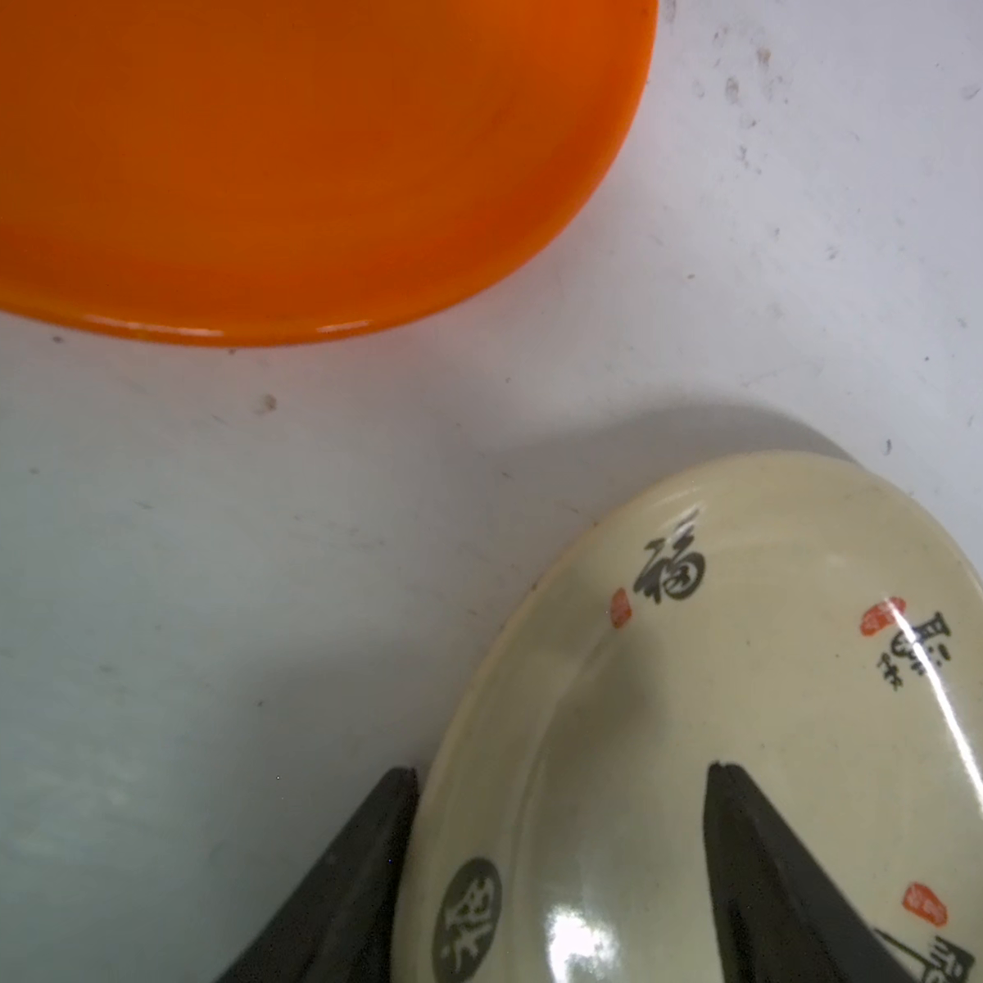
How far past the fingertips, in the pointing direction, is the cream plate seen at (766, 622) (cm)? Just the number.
2.9

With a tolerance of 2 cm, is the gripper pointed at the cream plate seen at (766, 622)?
no

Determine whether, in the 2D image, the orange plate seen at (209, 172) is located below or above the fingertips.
above

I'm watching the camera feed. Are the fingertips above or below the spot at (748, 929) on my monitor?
above

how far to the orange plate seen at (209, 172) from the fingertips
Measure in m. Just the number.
0.107

